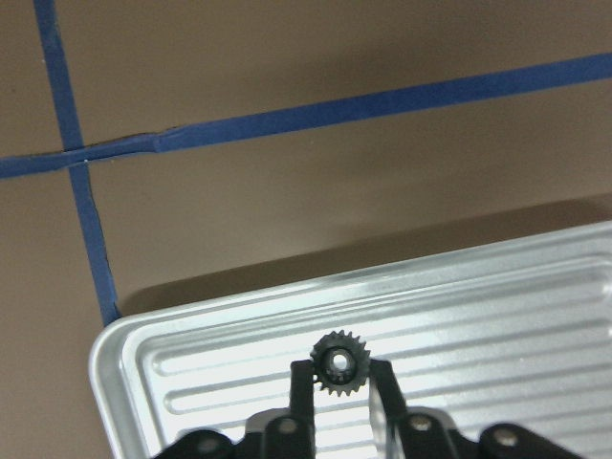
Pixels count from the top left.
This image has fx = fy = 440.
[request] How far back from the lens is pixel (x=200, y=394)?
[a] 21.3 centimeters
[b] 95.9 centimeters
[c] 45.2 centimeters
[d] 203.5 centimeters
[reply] [a]
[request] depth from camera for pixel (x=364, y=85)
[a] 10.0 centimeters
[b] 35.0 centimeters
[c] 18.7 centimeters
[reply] [c]
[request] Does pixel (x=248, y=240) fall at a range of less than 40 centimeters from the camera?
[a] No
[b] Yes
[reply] [b]
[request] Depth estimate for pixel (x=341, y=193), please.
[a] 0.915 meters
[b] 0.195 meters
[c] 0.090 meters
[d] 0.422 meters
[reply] [b]
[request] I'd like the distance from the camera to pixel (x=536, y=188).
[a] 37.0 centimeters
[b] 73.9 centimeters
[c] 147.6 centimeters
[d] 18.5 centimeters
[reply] [d]
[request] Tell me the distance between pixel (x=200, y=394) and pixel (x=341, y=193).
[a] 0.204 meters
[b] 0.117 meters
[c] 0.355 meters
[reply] [b]
